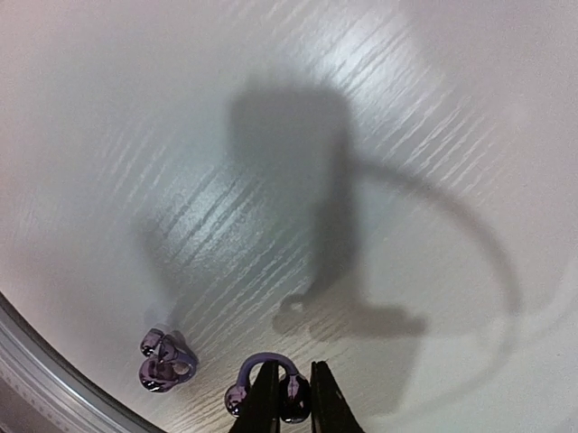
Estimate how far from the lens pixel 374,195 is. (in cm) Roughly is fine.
9
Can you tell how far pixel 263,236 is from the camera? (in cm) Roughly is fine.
10
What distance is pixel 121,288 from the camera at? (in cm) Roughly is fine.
12
